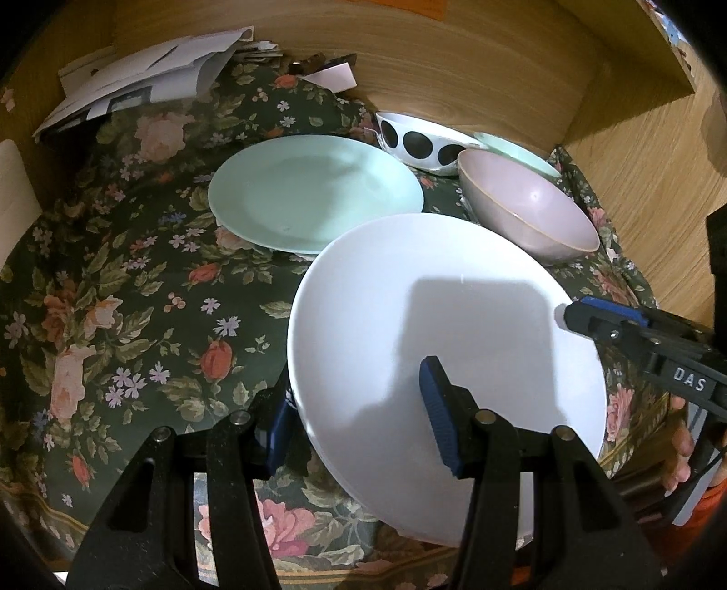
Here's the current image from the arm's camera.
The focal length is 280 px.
Is pixel (356, 524) set back farther from the camera than the white plate at (435, 344)? Answer in JSON.
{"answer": false}

Pixel (448, 505) is how far from the camera? I need it in metres. Answer in JSON.
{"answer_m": 0.079}

the depth at the mint plate at (314, 190)? I need it in metres. Answer in JSON.
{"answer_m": 0.234}

So how far away from us is the pink bowl at (526, 203) in this picture? I need it in metres. Answer in JSON.
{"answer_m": 0.264}

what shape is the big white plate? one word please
round

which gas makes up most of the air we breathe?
nitrogen

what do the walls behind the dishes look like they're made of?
they look like they're made of wood.

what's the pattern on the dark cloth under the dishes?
flowers and leaves

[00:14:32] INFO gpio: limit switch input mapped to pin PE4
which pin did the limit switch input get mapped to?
the limit switch input was mapped to pin PE4.

